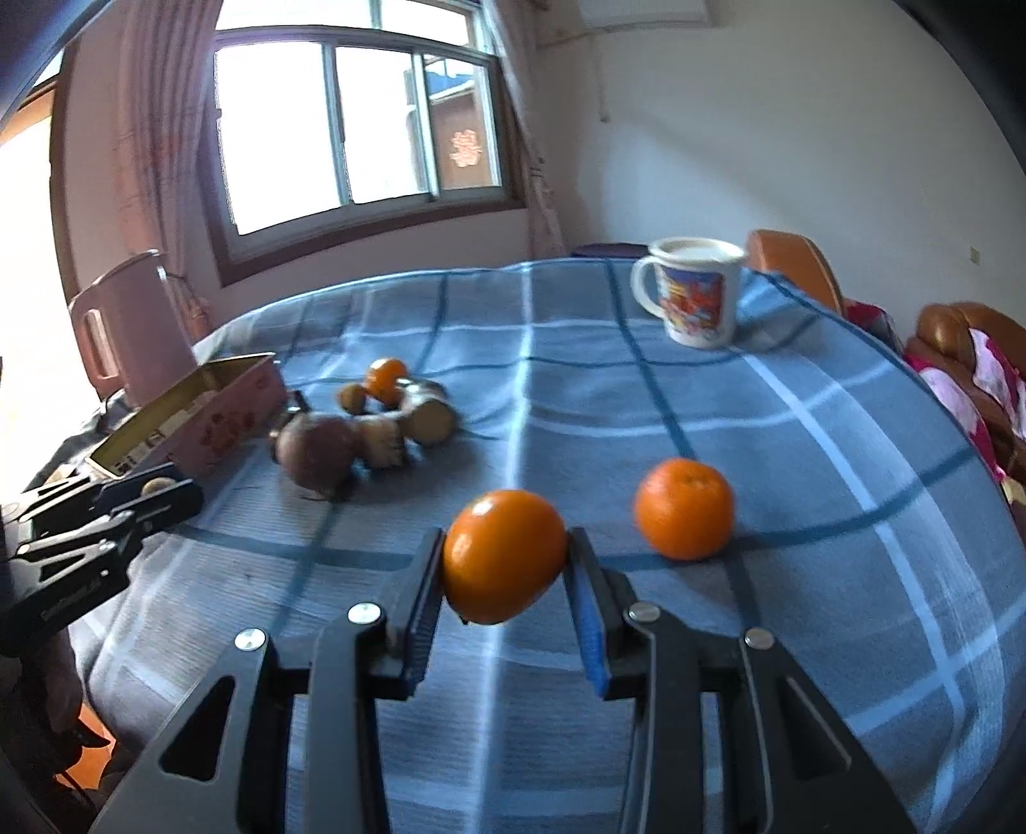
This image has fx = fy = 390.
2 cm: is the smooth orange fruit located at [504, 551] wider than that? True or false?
True.
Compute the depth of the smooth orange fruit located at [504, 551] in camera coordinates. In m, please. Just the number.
0.096
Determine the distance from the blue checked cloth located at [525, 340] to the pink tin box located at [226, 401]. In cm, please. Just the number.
28.8
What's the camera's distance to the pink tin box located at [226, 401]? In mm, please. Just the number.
274
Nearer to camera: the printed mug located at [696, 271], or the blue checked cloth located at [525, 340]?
printed mug
